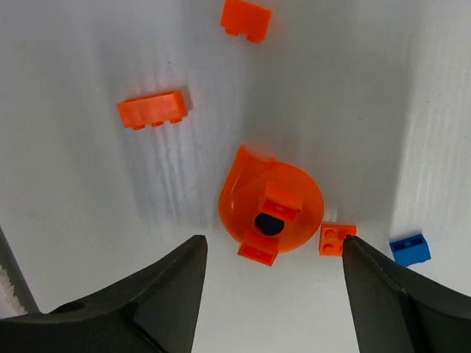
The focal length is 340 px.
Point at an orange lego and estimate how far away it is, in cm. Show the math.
Position in the image: (151, 110)
Edge pixels: (121, 116), (185, 104)
Size in pixels = √((185 - 121)² + (116 - 104)²) = 65 px
Actual size ≈ 2.5 cm
Distance = focal length · actual size / size in pixels = 340 · 2.5 / 65 = 13.1 cm
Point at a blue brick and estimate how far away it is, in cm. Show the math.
Position in the image: (410, 250)
Edge pixels: (394, 255), (428, 246)
Size in pixels = √((428 - 394)² + (255 - 246)²) = 35 px
Actual size ≈ 1.6 cm
Distance = focal length · actual size / size in pixels = 340 · 1.6 / 35 = 15.5 cm
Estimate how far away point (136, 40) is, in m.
0.124
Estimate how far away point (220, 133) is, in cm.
13.9
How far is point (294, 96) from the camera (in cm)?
13.1
